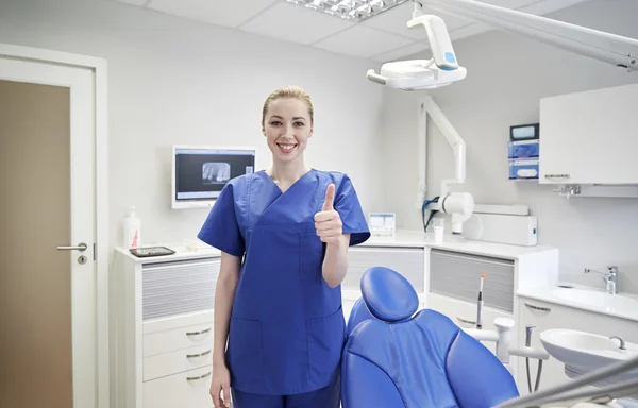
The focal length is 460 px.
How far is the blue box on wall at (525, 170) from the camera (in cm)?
271.5
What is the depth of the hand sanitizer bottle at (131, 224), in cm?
253.7
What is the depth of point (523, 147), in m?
2.715
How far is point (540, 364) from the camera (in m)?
1.604
